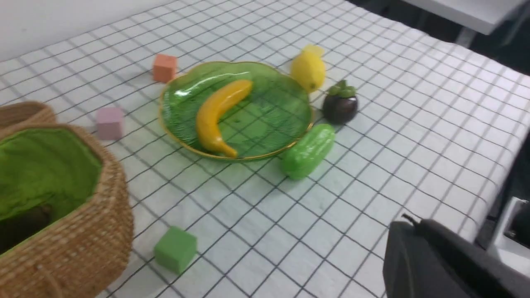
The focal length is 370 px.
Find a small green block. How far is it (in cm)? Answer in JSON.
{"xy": [175, 247], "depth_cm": 42.1}
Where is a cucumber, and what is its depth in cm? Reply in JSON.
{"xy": [304, 156], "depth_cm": 53.3}
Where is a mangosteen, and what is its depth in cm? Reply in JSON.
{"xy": [341, 102], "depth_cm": 61.8}
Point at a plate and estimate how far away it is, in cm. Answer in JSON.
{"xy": [263, 125], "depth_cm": 63.6}
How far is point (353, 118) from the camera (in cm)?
67.1
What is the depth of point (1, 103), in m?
0.609
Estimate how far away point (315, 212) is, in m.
0.518
